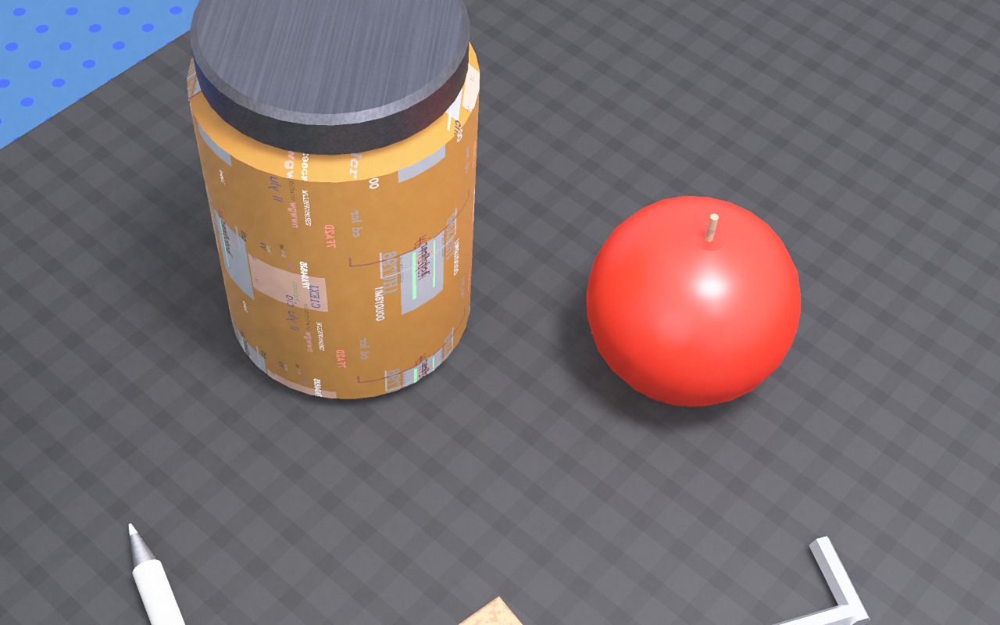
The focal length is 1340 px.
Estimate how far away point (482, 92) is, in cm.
53.9
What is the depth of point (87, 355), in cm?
45.4
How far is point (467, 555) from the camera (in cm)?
41.6
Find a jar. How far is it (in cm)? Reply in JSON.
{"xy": [340, 183], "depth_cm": 35.8}
